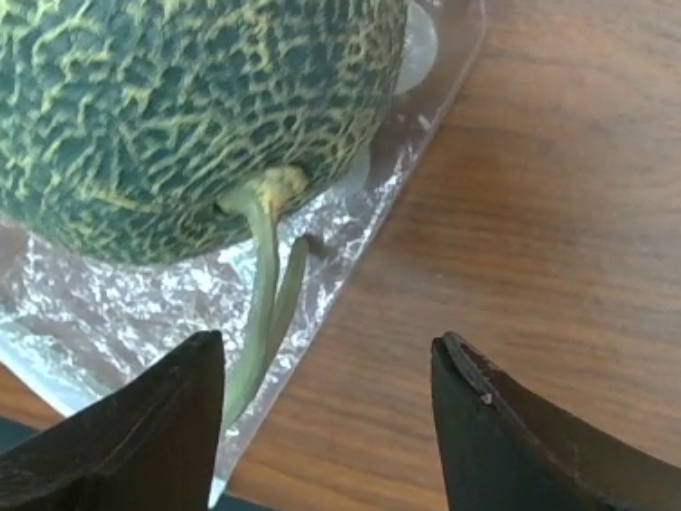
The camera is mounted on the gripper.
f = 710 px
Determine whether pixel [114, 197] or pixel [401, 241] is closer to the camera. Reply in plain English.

Pixel [114, 197] is nearer the lens.

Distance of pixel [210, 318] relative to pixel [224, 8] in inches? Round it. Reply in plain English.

I'd say 6 inches.

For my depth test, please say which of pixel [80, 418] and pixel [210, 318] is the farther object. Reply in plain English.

Pixel [210, 318] is the more distant one.

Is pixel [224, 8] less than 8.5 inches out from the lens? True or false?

true

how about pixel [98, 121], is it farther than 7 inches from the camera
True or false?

false

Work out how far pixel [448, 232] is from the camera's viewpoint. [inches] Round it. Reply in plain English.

9 inches, roughly.

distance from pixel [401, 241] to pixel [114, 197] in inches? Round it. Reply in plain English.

Estimated: 5 inches.

